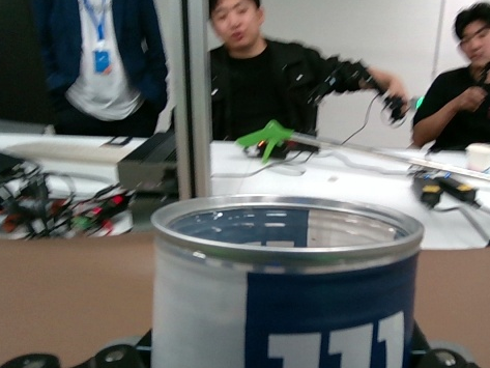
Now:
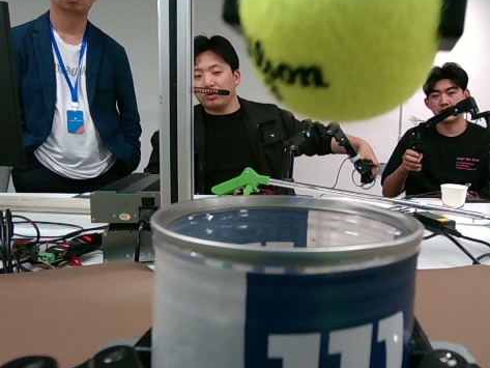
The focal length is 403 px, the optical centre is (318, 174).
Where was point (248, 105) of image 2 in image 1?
[273, 45]
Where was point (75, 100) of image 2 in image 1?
[101, 38]
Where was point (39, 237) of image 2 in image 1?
[74, 197]
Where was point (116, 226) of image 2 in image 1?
[141, 195]
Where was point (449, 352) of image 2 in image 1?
on the gripper
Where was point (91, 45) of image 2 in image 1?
out of view
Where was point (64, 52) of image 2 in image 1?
out of view
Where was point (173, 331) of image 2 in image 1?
on the gripper
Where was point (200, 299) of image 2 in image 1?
on the gripper
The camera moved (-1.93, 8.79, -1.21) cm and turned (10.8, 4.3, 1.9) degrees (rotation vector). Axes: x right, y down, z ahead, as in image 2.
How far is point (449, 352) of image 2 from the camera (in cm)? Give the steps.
Match in image 1: it moves with the camera, so can't triangulate
Depth ~ 11.9 cm
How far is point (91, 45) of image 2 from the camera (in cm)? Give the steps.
Match in image 1: out of view, so can't triangulate
Depth ~ 155.6 cm
